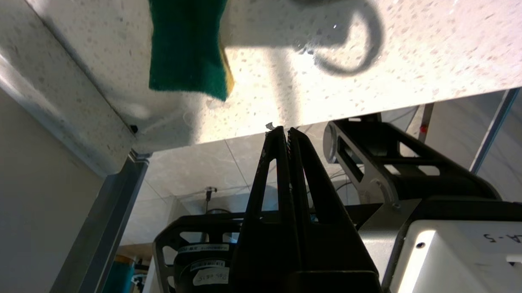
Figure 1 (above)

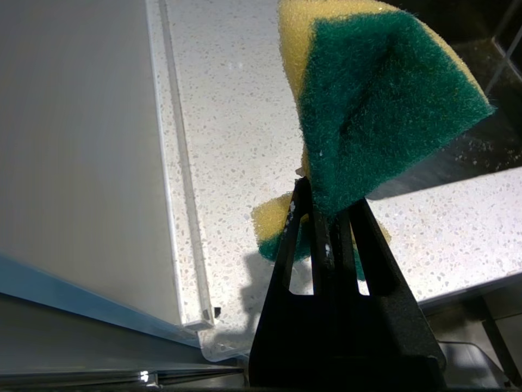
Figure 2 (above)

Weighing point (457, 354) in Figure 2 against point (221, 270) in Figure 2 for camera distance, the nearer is point (221, 270) in Figure 2.
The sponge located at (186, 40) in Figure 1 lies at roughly 6.8 inches from the camera.
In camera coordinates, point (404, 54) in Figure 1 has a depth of 7.6 inches.
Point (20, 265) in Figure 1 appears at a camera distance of 6.2 inches.
